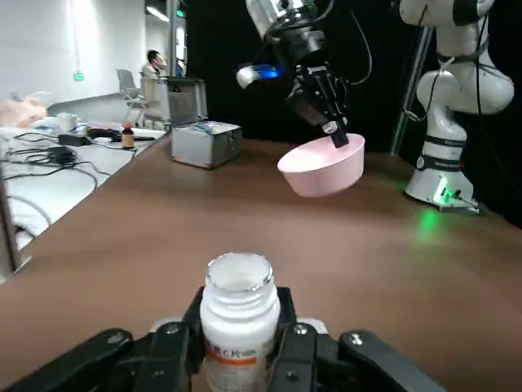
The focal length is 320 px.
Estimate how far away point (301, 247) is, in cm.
65.7
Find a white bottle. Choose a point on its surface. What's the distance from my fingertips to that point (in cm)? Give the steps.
Where the fingertips would meet: pixel (245, 303), depth ≈ 15.6 cm
White bottle: pixel (240, 309), depth ≈ 11.8 cm
Forward = object depth − fingertip depth = 11.8 − 15.6 = -3.8 cm
Right of the fingertips ≈ 0.0 cm
Down from the fingertips ≈ -1.0 cm
Straight-line distance = √(forward² + right² + down²) = √((-3.8)² + 0.0² + (-1.0)²) = 3.9 cm
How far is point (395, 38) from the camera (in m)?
1.468
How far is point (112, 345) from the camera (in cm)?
9.9
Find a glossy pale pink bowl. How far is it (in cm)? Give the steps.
Location: (318, 169)
Edges: (286, 179), (363, 154)
Size in the image = √((363 − 286)² + (179 − 154)²) = 81 px
Real size ≈ 10.6 cm
Distance from the camera = focal length × real size ÷ size in the image = 320 × 10.6 ÷ 81 = 41.9 cm
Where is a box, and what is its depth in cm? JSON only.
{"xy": [204, 143], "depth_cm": 104.2}
